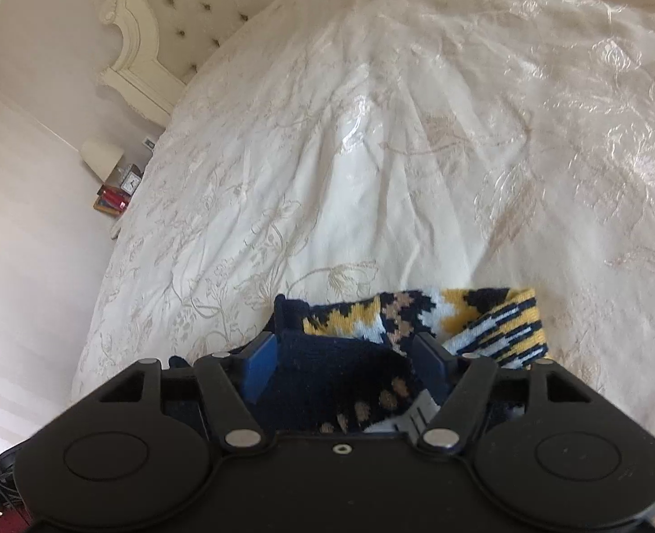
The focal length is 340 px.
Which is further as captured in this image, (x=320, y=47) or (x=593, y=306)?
(x=320, y=47)

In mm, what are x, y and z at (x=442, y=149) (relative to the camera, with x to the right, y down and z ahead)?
(89, -92, 241)

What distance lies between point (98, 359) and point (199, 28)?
128.6 centimetres

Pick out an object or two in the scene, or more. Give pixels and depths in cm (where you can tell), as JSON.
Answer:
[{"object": "clock", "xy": [132, 183]}, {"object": "lamp", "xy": [101, 158], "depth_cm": 141.8}, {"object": "cream floral bedspread", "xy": [385, 146], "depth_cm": 28.5}]

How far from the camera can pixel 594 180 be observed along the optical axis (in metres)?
0.15

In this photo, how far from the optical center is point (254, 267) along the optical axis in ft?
1.09

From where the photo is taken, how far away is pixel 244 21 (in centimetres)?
106.8

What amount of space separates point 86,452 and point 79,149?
2.15 m

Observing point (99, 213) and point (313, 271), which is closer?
point (313, 271)

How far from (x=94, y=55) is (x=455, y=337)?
1.85 metres

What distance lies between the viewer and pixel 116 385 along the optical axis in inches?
2.97

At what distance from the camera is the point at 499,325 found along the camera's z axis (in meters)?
0.15

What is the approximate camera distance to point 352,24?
544mm

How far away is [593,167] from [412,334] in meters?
0.15

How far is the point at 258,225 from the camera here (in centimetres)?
37.0

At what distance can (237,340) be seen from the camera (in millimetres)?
296

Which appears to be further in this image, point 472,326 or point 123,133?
point 123,133

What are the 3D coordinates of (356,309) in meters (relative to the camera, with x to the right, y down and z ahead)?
(0.018, 0.027, 0.213)
